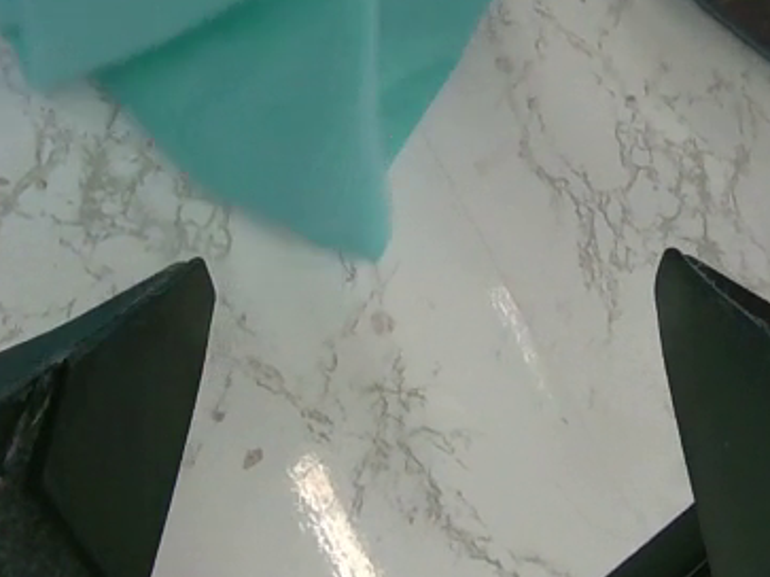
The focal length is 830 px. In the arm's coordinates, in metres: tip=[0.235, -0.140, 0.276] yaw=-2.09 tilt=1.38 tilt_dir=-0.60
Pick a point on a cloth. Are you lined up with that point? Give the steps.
Cloth: at (230, 43)
Spot straight below the gripper: (205, 475)
Gap right in the picture ≈ -0.019 m, ignoring height (the point only appears right of the landing spot because of the viewpoint)
Gap up in the picture ≈ 0.189 m
Picture right, in the arm's axes = (cos(yaw), sin(yaw)) = (cos(-2.09), sin(-2.09)) = (-0.496, -0.868)
Picture up, in the arm's axes = (-sin(yaw), cos(yaw)) = (0.868, -0.496)
Move = gap right * picture right + gap up * picture up = -0.019 * (-0.496, -0.868) + 0.189 * (0.868, -0.496) = (0.173, -0.077) m
Target = tip + move = (0.235, -0.140) + (0.173, -0.077) = (0.408, -0.217) m
Distance to move = sqrt(0.173^2 + (-0.077)^2) = 0.189 m
Lined up (within 0.02 m)? 0.189 >= 0.02, so no
